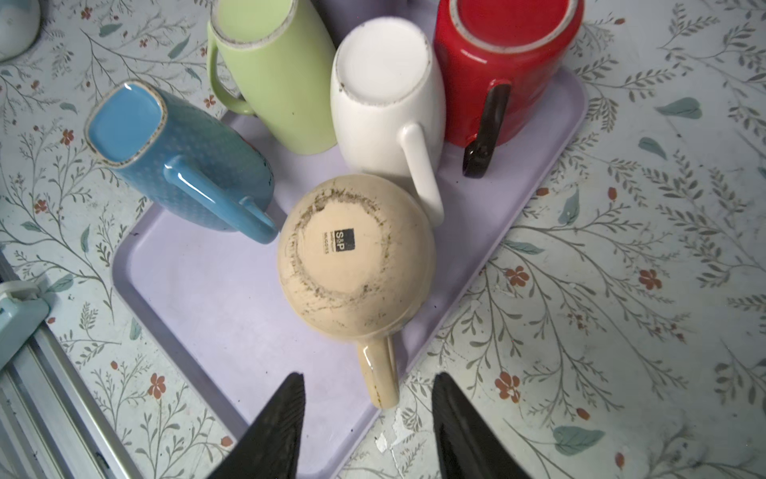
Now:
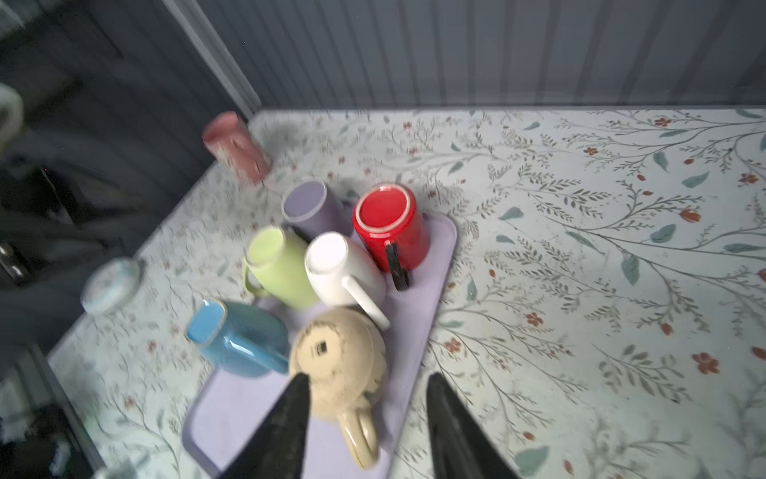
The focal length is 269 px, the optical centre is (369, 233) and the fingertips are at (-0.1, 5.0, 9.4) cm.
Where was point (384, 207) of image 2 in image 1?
[519, 7]
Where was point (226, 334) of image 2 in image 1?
[166, 158]
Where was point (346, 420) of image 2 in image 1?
[369, 351]
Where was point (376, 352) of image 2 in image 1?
[431, 264]
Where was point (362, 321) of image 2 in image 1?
[415, 209]
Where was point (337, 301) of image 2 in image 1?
[370, 162]
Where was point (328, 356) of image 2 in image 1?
[357, 257]
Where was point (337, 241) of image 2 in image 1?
[412, 45]
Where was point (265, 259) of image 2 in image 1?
[251, 35]
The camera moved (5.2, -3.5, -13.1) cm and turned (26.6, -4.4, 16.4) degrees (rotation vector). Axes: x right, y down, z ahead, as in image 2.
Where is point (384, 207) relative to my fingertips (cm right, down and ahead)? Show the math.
In image 1: (519, 7)
Lens distortion: small
With the camera's turn undone = (519, 7) rotated by (-26.6, 4.4, -16.4) degrees = (466, 138)
Shift in x = 466 - 384 = 82 px
Pixels from centre = 466 - 369 = 97 px
Depth = (focal length × move right - pixels from centre × move ahead) / shift = (269 × 5.2 - 97 × (-13.1)) / 82 = (1398.8 - (-1270.7)) / 82 = 2669.5 / 82 = 32.6 cm
Right of the camera ≈ 1.8 cm
Down from the camera ≈ -2.9 cm
From the fingertips = (right, down, depth) - fingertips = (1.8, -2.9, 32.6) - (-0.1, 5.0, 9.4) = (1.9, -7.9, 23.2) cm
Would closing now pinch that exact spot? no
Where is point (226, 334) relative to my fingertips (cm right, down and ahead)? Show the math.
In image 1: (166, 158)
Lens distortion: small
With the camera's turn undone = (166, 158) rotated by (-26.6, 4.4, -16.4) degrees = (197, 341)
Shift in x = 197 - 226 = -29 px
Pixels from centre = 197 - 369 = -172 px
Depth = (focal length × move right - pixels from centre × move ahead) / shift = (269 × 5.2 - (-172) × (-13.1)) / (-29) = (1398.8 - 2253.2) / (-29) = -854.4 / (-29) = 29.5 cm
Right of the camera ≈ -15.7 cm
Down from the camera ≈ 10.4 cm
From the fingertips = (right, down, depth) - fingertips = (-15.7, 10.4, 29.5) - (-0.1, 5.0, 9.4) = (-15.6, 5.4, 20.1) cm
Would closing now pinch that exact spot? no
